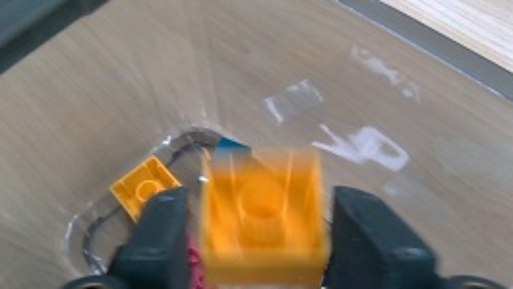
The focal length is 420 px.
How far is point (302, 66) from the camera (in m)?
0.178
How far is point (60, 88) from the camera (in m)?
0.203
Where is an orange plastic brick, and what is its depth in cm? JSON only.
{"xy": [150, 179], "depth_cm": 23.6}
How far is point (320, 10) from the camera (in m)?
0.146
